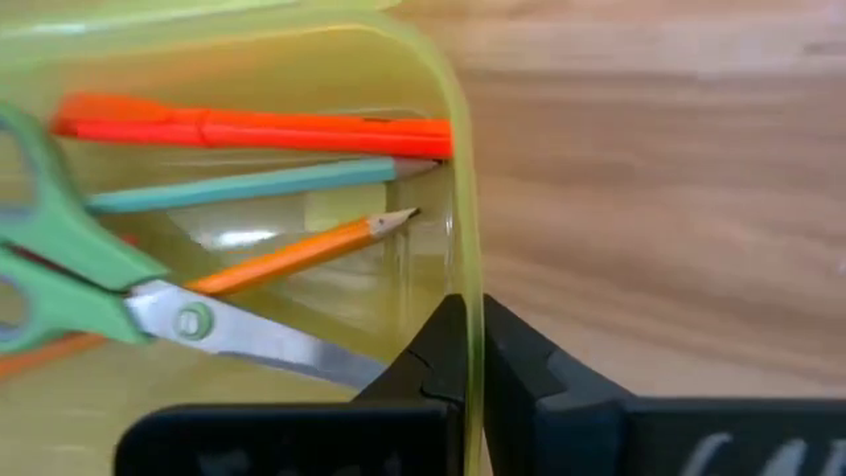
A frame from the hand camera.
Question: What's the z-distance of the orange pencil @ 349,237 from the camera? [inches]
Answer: The distance between the camera and the orange pencil @ 349,237 comes out to 4.7 in.

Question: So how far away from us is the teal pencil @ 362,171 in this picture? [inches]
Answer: The distance between the lens and the teal pencil @ 362,171 is 4.6 in.

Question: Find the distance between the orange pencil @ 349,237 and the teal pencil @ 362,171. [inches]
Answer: Taking depth into account, the orange pencil @ 349,237 and the teal pencil @ 362,171 are 0.7 in apart.

